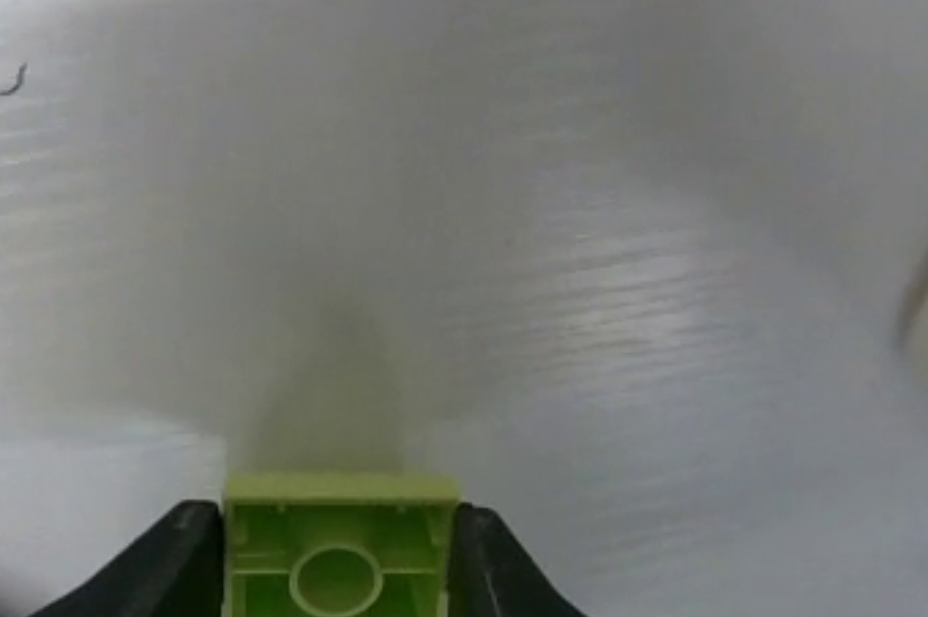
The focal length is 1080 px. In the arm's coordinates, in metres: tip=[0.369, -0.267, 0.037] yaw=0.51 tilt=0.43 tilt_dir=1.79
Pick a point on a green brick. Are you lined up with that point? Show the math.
Green brick: pixel (337, 558)
Going straight down, the gripper lands at: (313, 531)
Error right in the picture ≈ 0.003 m
Error up in the picture ≈ -0.004 m
Picture right, in the arm's axes = (cos(yaw), sin(yaw)) = (cos(0.51), sin(0.51)) = (0.873, 0.488)
Picture up, in the arm's axes = (-sin(yaw), cos(yaw)) = (-0.488, 0.873)
Move = error right * picture right + error up * picture up = 0.003 * (0.873, 0.488) + (-0.004) * (-0.488, 0.873) = (0.005, -0.002) m
Target = tip + move = (0.369, -0.267) + (0.005, -0.002) = (0.374, -0.269) m
Length of the move = sqrt(0.005^2 + (-0.002)^2) = 0.005 m
Lined up (within 0.02 m)? 0.005 < 0.02, so yes
